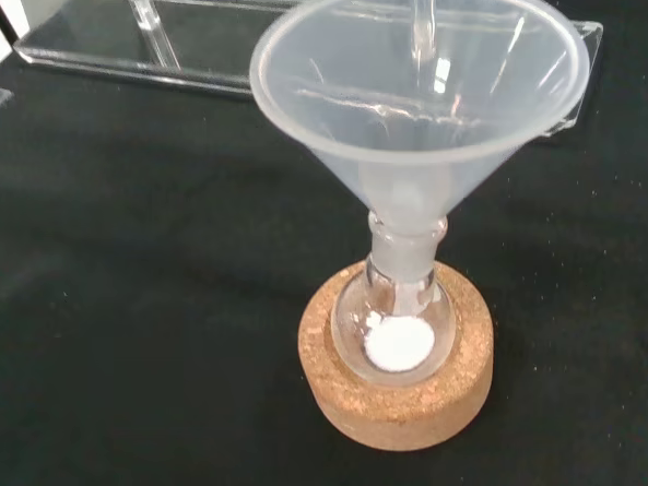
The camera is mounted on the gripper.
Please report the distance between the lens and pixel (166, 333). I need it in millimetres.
321 millimetres.
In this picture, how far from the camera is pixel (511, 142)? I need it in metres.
0.16 metres.
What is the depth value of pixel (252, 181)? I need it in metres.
0.38 metres.
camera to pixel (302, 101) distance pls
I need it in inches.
8 inches.
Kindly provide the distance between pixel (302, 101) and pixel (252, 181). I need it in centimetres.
19 centimetres.
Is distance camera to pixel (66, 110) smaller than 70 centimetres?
Yep.
